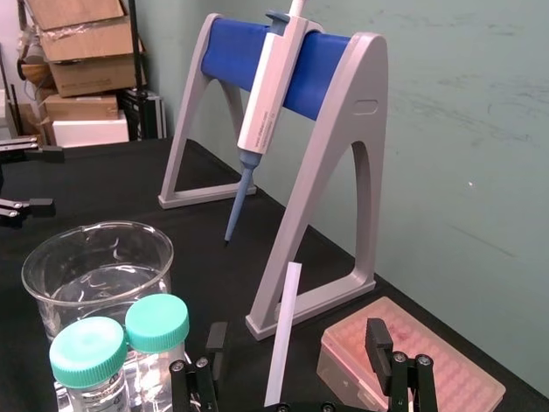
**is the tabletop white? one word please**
no

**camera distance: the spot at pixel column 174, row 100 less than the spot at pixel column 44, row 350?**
no

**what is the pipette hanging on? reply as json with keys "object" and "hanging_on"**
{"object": "pipette", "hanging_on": "stand with a blue crossbar"}

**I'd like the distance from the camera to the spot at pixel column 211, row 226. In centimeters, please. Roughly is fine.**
51

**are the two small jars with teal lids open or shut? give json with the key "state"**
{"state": "shut"}

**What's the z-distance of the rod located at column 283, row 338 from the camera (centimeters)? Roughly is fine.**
16

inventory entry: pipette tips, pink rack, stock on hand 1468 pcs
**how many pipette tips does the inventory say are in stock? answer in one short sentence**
the inventory lists 1468 pcs in stock.

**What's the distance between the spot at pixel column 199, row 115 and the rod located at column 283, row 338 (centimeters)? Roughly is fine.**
137

